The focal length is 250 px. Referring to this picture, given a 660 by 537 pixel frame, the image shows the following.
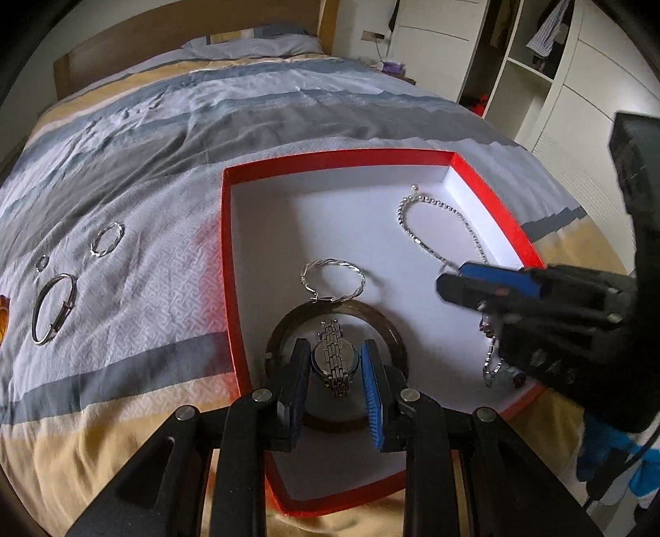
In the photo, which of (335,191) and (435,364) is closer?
(435,364)

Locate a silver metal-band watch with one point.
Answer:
(335,359)

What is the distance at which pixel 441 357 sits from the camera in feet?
0.464

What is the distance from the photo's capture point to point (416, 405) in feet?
0.228

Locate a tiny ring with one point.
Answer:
(41, 262)

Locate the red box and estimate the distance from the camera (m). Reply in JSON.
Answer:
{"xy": [330, 159], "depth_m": 0.180}

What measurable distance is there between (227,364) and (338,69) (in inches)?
36.80

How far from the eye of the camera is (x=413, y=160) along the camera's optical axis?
200mm

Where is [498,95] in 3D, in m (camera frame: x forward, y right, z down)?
(0.912, 0.917, -1.045)

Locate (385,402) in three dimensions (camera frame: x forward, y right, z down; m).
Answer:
(0.073, 0.016, 0.038)

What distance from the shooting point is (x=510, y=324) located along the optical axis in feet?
0.253

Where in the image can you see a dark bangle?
(395,330)

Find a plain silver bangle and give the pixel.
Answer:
(54, 308)

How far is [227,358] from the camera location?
0.122m

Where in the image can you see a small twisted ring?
[107, 239]

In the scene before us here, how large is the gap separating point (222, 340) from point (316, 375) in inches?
2.16

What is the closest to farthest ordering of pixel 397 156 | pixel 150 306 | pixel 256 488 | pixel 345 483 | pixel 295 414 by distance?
pixel 256 488
pixel 295 414
pixel 345 483
pixel 150 306
pixel 397 156

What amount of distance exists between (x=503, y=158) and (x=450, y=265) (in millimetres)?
312

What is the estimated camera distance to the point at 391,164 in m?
0.199

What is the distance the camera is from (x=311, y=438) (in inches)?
4.26

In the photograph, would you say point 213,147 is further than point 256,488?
Yes

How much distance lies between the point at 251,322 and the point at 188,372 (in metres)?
0.047

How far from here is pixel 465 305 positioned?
129mm
